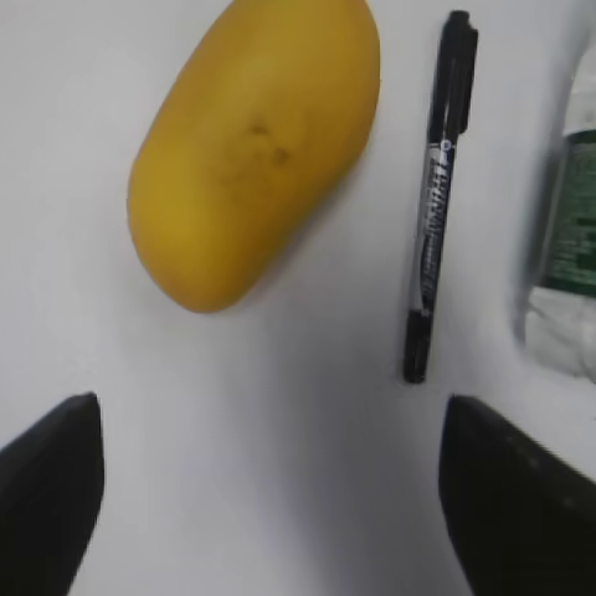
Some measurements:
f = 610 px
<question>After a horizontal flip of this frame, like a selfie preview, where would the bottle @ (591,301) appear: right or left?
1. left 2. right</question>
<answer>1.</answer>
<question>Seen from behind a backlit sign showing this photo, does the bottle @ (591,301) appear to the left or right of the mango?
1. left 2. right</question>
<answer>1.</answer>
